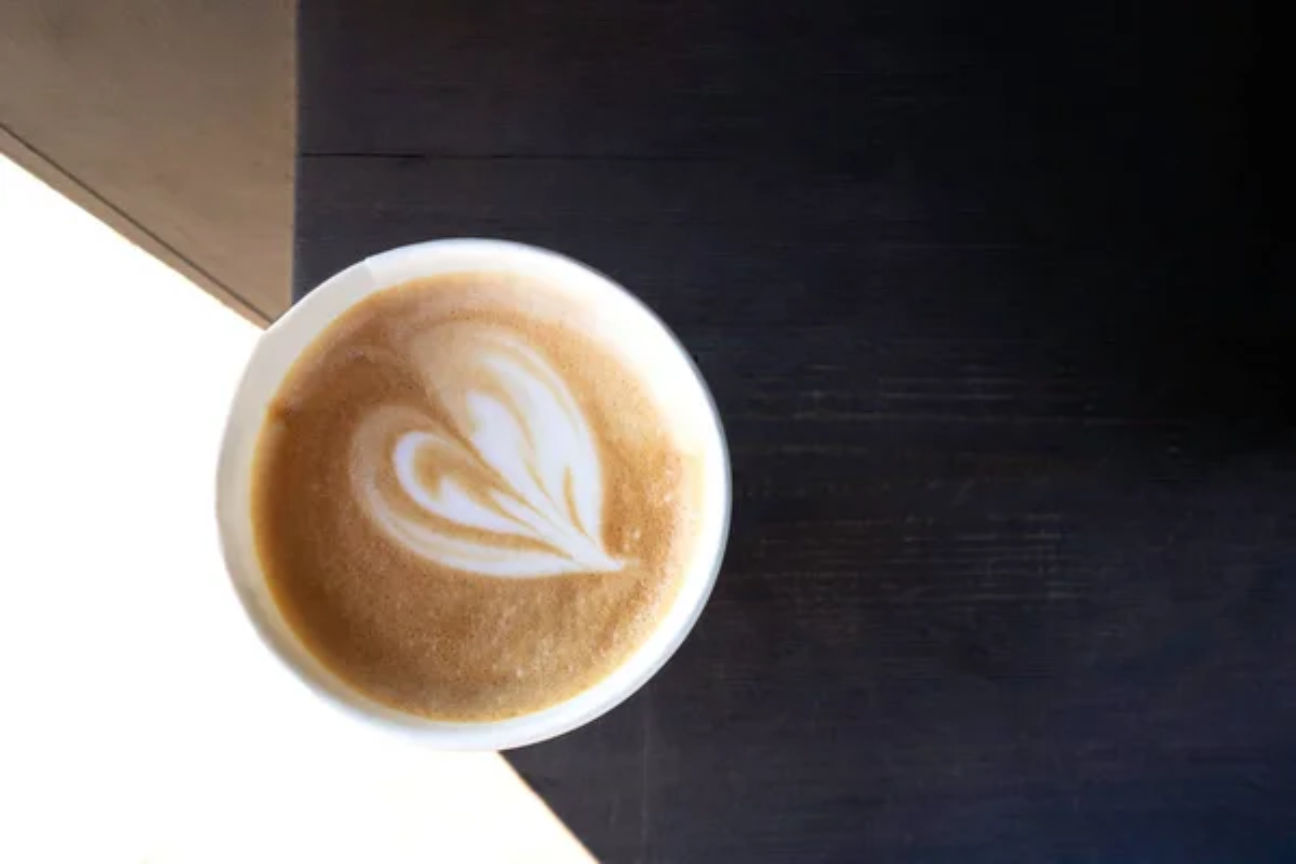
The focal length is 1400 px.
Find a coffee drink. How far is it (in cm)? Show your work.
Location: (471, 495)
Endpoints: (376, 292), (571, 694)
Apparent span = √((571 − 376)² + (694 − 292)²) = 447 px
Physical span ≈ 8.1 cm
Distance from the camera = focal length × physical span / apparent span = 1400 × 8.1 / 447 = 25.4 cm
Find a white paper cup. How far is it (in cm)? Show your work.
Location: (640, 353)
Endpoints: (230, 413), (722, 543)
Apparent span = √((722 − 230)² + (543 − 413)²) = 509 px
Physical span ≈ 8.9 cm
Distance from the camera = focal length × physical span / apparent span = 1400 × 8.9 / 509 = 24.5 cm
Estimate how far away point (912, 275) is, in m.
0.277
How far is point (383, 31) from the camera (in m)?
0.277
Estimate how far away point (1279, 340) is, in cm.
27.9
